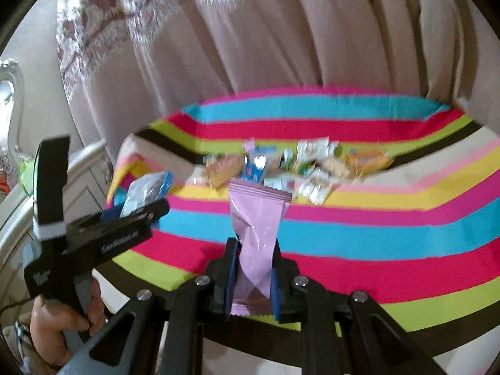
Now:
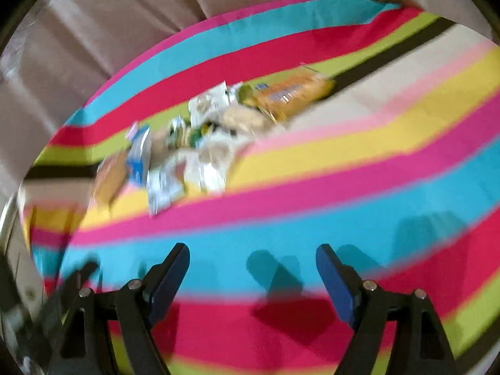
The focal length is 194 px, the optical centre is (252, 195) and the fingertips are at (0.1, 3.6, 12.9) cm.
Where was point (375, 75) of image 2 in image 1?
[419, 161]
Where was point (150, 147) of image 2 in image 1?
[270, 163]
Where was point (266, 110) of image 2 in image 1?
[352, 166]
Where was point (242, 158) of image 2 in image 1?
[334, 191]
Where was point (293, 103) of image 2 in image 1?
[368, 167]
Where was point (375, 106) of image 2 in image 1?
[414, 181]
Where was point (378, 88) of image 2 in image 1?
[418, 170]
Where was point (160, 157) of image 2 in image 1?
[272, 172]
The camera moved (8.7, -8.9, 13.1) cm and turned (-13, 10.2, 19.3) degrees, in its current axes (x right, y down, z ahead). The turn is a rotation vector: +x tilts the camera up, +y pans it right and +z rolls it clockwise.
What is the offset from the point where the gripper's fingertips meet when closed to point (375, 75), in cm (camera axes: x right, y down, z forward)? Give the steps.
In image 1: (419, 161)
Lens distortion: too large to triangulate
Depth ~ 18.4 cm
Right of the camera ~ 16.7 cm
Down from the camera ~ -16.1 cm
Offset = (right, down, depth) - fingertips = (16.7, -16.1, 18.4) - (0.1, 3.6, 12.9) = (16.6, -19.7, 5.5) cm
Between the fingers? no
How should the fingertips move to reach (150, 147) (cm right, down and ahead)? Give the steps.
In image 1: (270, 163)
Lens distortion: too large to triangulate
Depth ~ 27.7 cm
Right of the camera ~ -16.5 cm
Down from the camera ~ -7.8 cm
Offset = (right, down, depth) - fingertips = (-16.5, -7.8, 27.7) - (0.1, 3.6, 12.9) = (-16.6, -11.4, 14.8) cm
Between the fingers? no
